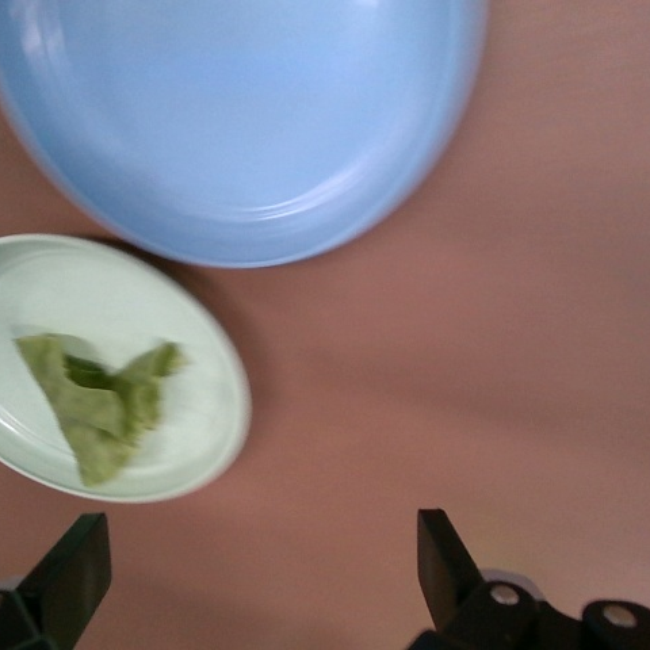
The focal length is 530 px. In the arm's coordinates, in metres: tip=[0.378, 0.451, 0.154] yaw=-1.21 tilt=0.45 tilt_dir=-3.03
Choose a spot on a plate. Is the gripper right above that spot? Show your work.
Plate: pixel (8, 287)
Going straight down, the gripper lands at: (309, 292)
Gap right in the image ≈ -0.177 m
Gap up in the image ≈ -0.004 m
Image right, in the arm's axes = (cos(yaw), sin(yaw)) = (cos(-1.21), sin(-1.21)) = (0.353, -0.936)
Image up, in the arm's axes = (-sin(yaw), cos(yaw)) = (0.936, 0.353)
Move = gap right × image right + gap up × image up = -0.177 × (0.353, -0.936) + (-0.004) × (0.936, 0.353) = (-0.066, 0.164) m
New position = tip + move = (0.378, 0.451) + (-0.066, 0.164) = (0.312, 0.615) m
Distance to move = √((-0.066)² + 0.164²) = 0.177 m
Lined up (within 0.02 m)? 0.177 ≥ 0.02, so no
